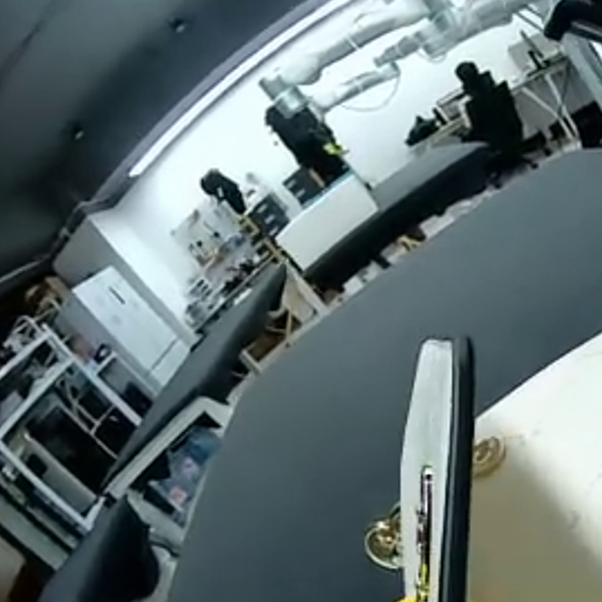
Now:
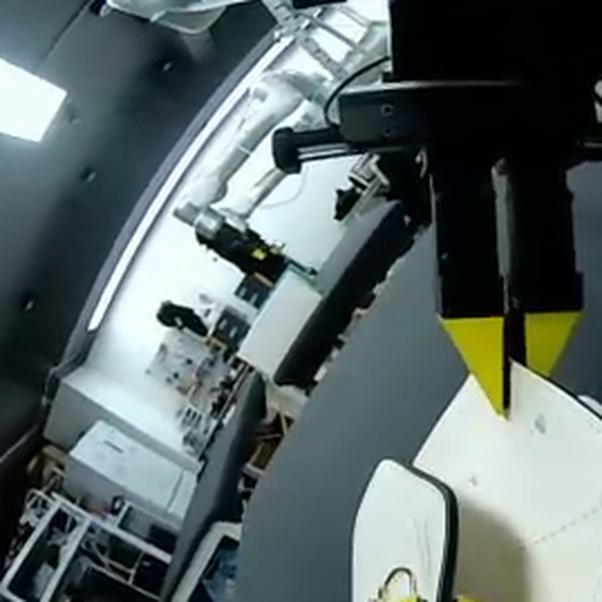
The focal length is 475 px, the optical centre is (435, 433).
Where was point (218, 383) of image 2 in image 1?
[237, 264]
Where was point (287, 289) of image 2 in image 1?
[345, 192]
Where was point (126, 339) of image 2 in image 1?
[162, 195]
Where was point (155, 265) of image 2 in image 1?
[214, 131]
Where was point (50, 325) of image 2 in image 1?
[92, 161]
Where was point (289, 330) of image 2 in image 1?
[334, 231]
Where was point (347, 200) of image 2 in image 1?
[424, 129]
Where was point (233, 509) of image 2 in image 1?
[220, 389]
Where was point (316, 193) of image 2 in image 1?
[398, 112]
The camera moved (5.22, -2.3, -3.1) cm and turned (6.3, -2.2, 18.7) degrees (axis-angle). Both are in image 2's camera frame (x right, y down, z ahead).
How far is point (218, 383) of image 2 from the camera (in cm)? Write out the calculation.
Same point in image 1: (237, 264)
Lens distortion: too large to triangulate
Estimated depth ≈ 527.9 cm
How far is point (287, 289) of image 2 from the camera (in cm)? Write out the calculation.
Same point in image 1: (345, 192)
Lens distortion: too large to triangulate
Estimated depth ≈ 155.0 cm
